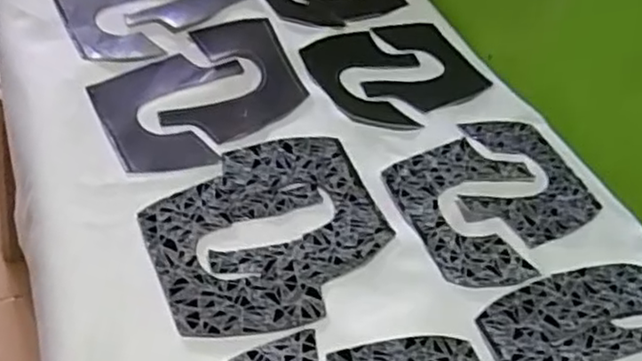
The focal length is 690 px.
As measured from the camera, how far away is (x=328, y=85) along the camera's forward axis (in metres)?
0.842

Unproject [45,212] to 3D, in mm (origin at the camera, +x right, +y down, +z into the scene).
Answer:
(-265, 31, 647)

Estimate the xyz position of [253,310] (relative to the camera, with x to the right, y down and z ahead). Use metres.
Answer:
(-0.062, 0.119, 0.619)

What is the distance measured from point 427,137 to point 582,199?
0.185m

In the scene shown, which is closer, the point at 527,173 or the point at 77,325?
the point at 77,325

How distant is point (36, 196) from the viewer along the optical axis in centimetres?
66.9

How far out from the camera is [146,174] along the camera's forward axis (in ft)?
2.349

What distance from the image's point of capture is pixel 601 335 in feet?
2.126

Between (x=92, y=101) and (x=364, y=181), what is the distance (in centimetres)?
33.0

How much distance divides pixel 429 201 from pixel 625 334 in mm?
222

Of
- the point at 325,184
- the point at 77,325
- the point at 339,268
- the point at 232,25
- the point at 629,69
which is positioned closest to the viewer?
the point at 77,325

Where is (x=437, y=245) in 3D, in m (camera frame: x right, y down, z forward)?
(0.114, 0.065, 0.685)

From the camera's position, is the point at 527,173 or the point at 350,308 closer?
the point at 350,308

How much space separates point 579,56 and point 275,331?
3.938 feet

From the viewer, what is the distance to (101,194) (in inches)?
26.72

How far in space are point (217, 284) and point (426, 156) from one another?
0.285 metres

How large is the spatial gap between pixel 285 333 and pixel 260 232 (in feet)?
0.392

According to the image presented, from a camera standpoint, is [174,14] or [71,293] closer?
[71,293]

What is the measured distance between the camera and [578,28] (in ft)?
4.815

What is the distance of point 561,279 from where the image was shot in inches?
26.98

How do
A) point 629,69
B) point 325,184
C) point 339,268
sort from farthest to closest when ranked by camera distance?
point 629,69, point 325,184, point 339,268

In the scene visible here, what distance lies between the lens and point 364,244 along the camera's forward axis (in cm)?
67.1

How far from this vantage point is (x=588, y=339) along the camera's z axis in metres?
0.641
